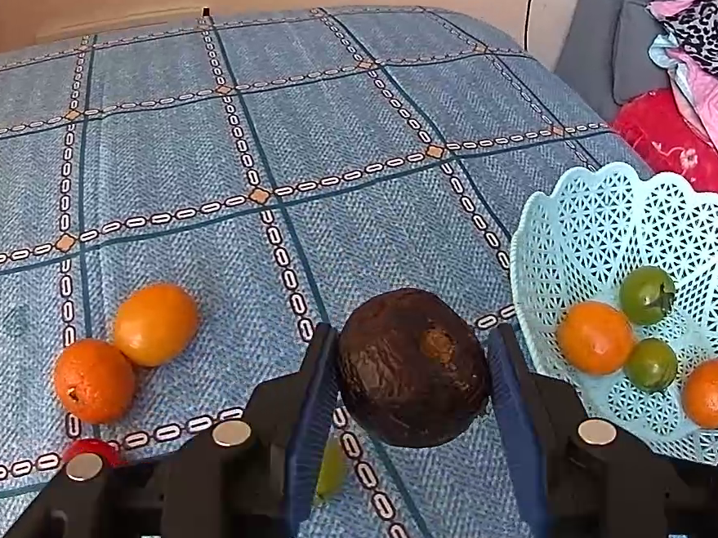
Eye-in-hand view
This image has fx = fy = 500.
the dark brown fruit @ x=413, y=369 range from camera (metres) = 0.10
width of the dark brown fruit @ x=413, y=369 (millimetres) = 37
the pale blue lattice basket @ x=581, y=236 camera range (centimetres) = 29
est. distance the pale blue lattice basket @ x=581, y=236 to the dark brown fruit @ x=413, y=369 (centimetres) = 22
